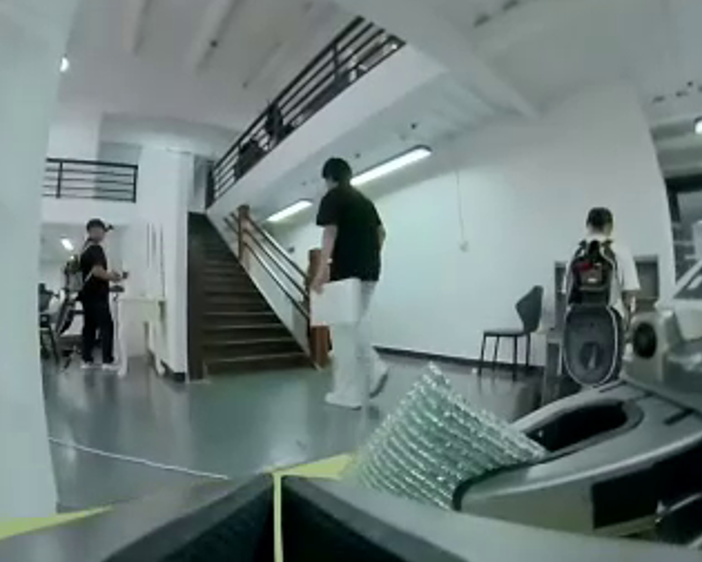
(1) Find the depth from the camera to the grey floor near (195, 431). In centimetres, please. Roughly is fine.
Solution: 157 centimetres.
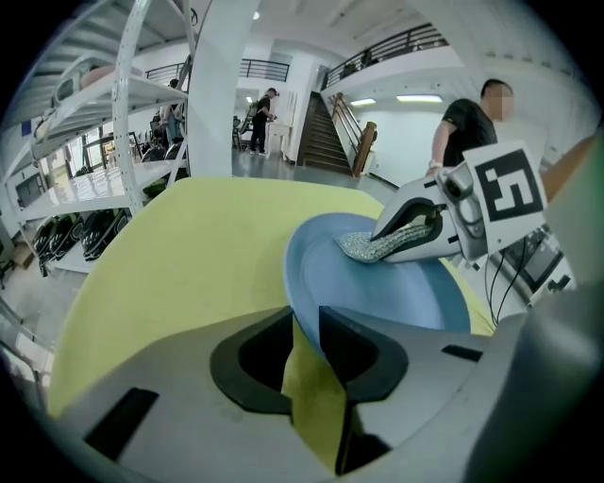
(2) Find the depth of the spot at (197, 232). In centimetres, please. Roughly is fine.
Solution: 18 centimetres.
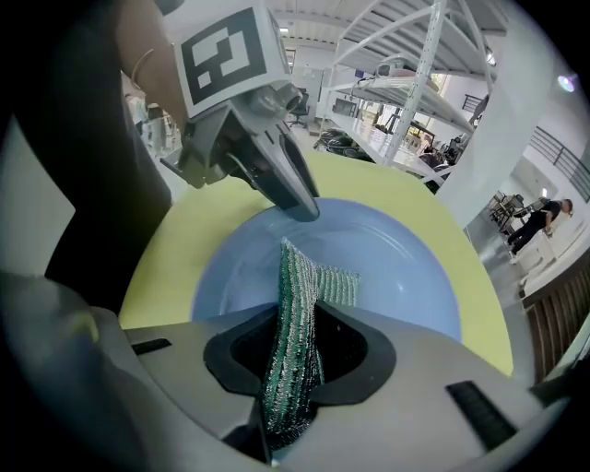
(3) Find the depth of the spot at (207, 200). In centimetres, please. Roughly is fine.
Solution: 20 centimetres.
